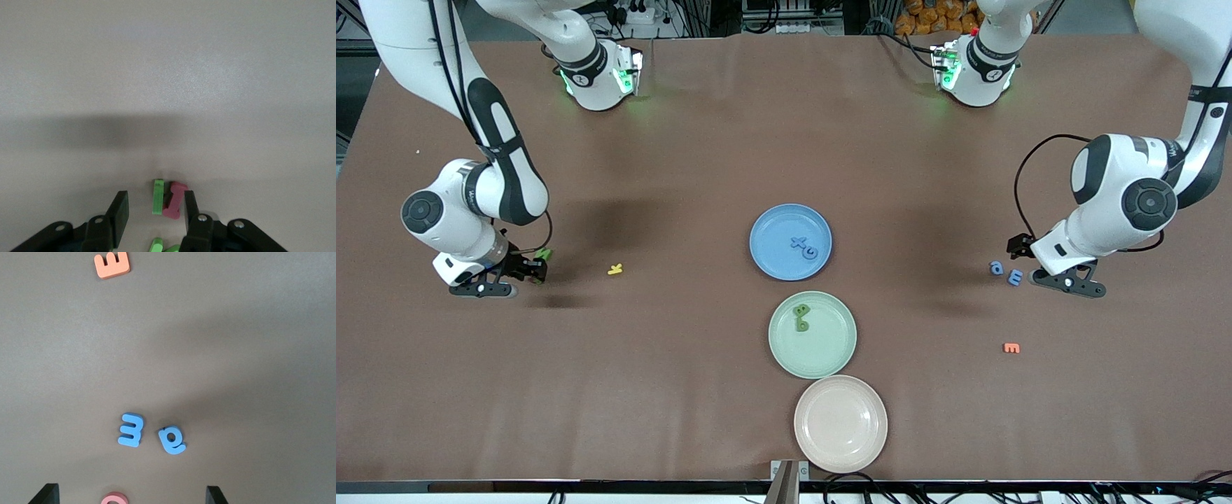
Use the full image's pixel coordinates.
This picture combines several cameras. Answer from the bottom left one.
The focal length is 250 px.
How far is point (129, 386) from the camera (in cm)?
27.4
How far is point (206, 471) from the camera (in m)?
0.294
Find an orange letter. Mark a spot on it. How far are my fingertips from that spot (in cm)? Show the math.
Where the fingertips would meet: at (132, 498), depth ≈ 16.4 cm
Orange letter: at (112, 264), depth ≈ 23.7 cm
Forward = object depth - fingertip depth = 23.7 - 16.4 = 7.3 cm
Right of the fingertips ≈ -2.5 cm
Down from the fingertips ≈ -19.6 cm
Total distance = √(forward² + right² + down²) = √(7.3² + (-2.5)² + (-19.6)²) = 21.1 cm
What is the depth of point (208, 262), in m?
0.238
